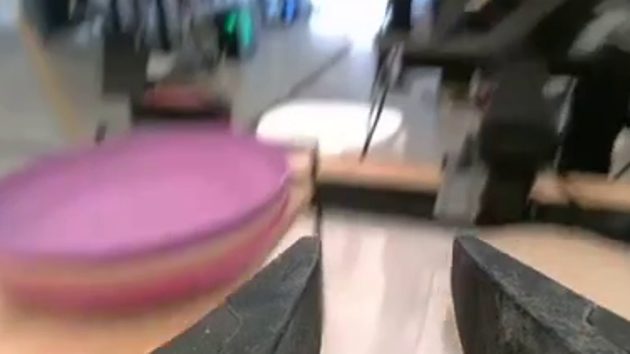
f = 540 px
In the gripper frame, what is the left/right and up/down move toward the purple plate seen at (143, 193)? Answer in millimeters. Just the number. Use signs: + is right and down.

[-147, 90]

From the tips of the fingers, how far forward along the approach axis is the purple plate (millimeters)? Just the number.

257

